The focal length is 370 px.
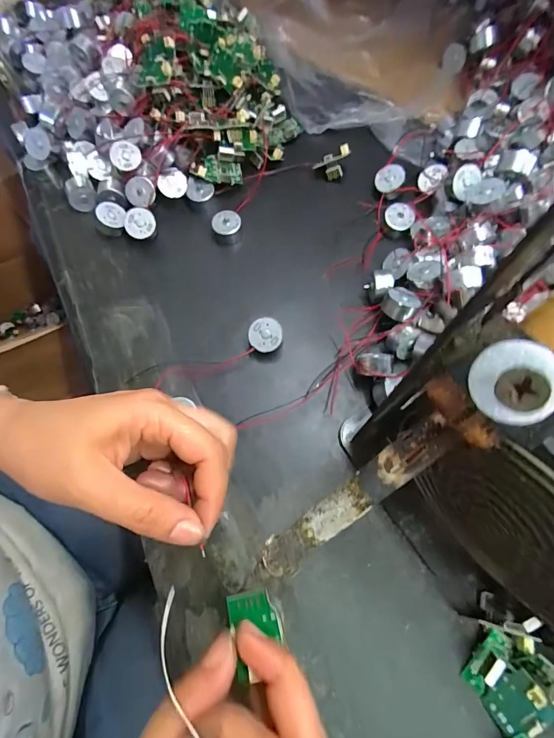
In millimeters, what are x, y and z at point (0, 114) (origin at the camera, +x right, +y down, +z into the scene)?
(-303, -279, 407)

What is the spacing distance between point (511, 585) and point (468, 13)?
558mm

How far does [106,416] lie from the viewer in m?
0.176

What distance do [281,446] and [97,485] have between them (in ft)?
0.380

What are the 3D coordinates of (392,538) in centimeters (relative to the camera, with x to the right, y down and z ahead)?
(7.0, 10.2, 22.4)

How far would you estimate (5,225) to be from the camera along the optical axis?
541 mm

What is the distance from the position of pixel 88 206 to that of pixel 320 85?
241mm

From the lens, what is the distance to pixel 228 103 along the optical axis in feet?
1.046

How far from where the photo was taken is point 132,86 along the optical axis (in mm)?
307

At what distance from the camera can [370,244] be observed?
0.302 metres

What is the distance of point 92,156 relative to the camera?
1.054 feet

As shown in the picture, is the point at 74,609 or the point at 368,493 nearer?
the point at 368,493

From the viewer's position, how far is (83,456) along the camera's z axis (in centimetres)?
16.5

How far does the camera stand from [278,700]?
5.62 inches

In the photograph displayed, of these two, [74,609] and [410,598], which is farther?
[74,609]

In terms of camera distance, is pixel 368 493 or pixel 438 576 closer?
pixel 368 493

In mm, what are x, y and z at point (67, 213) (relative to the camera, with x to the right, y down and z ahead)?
(-183, -135, 324)

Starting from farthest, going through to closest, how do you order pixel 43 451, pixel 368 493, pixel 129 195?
pixel 129 195 → pixel 43 451 → pixel 368 493

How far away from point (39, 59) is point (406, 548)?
557 millimetres

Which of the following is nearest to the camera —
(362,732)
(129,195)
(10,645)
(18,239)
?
(362,732)

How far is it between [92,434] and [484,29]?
58.6cm

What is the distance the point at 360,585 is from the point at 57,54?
54.5 centimetres

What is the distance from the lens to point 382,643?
20.4 centimetres
